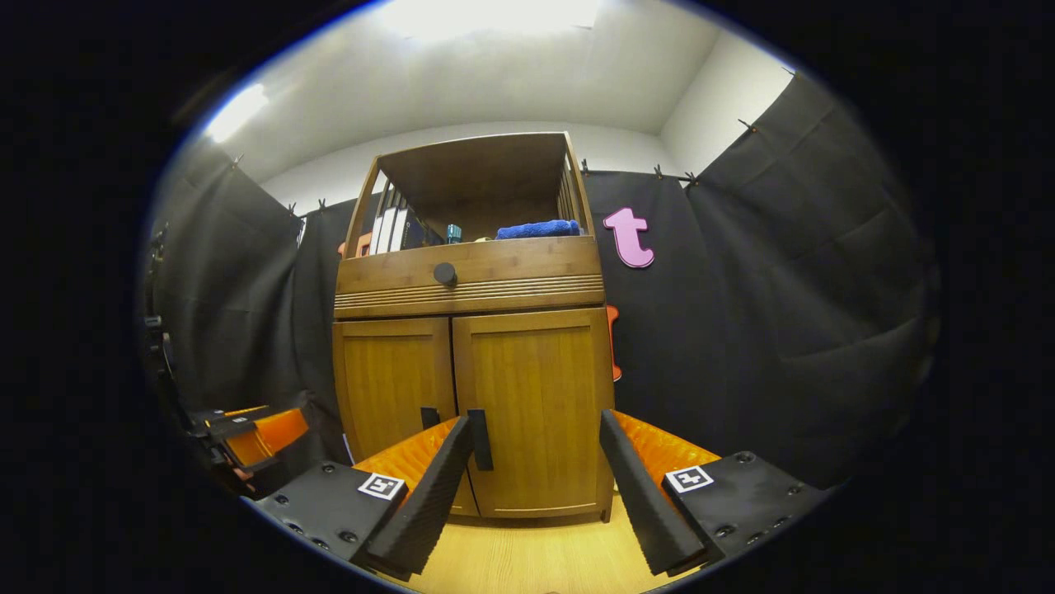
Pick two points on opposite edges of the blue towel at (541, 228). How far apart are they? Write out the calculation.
Real size ≈ 18.1 cm
Endpoints: (497, 231), (579, 227)
Size in the image = sqrt((579 - 497)^2 + (231 - 227)^2) = 82 px
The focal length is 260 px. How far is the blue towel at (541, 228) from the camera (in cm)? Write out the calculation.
Distance from the camera = focal length * real size / size in the image = 260 * 18.1 / 82 = 57.4 cm
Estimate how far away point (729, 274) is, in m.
0.935
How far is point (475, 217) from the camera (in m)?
0.958
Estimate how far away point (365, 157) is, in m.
1.751
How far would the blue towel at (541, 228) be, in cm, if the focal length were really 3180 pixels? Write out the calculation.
Distance from the camera = focal length * real size / size in the image = 3180 * 18.1 / 82 = 701.9 cm
